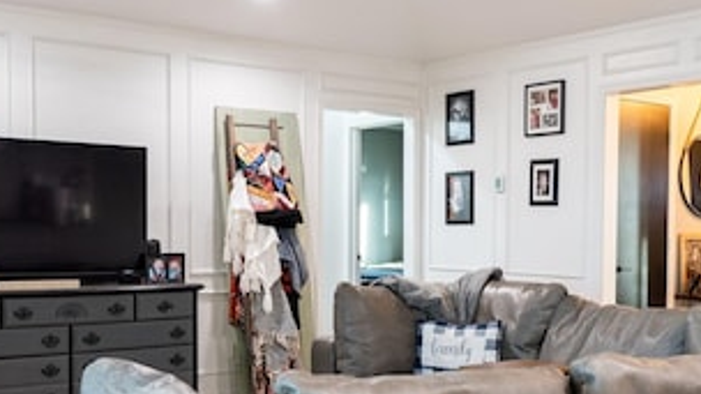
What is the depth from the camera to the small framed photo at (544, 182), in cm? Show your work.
Opposite edges: (544, 158), (544, 206)
True size across the line of sight ~ 36.0 cm
Apparent size = 206 - 158 = 48 px
Focal length ~ 890 px
Distance = focal length * true size / apparent size = 890 * 36.0 / 48 = 667.5 cm
